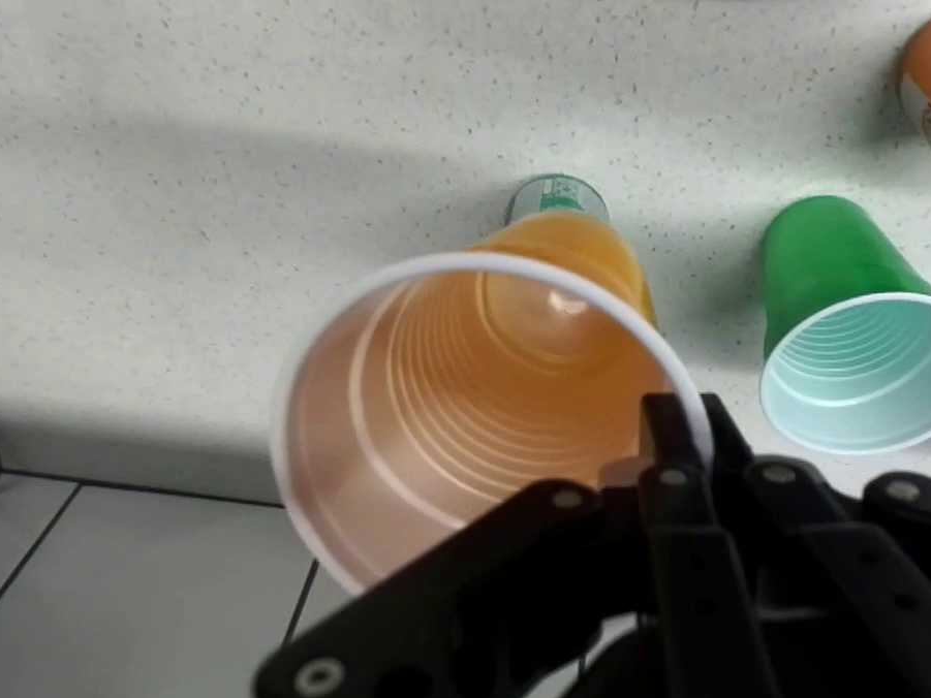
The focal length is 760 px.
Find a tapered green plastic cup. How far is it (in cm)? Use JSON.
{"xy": [876, 352], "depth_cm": 36.2}
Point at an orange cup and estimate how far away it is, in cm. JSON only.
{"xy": [463, 388], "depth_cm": 21.5}
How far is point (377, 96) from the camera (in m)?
0.387
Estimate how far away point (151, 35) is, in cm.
38.0
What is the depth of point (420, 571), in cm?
10.4
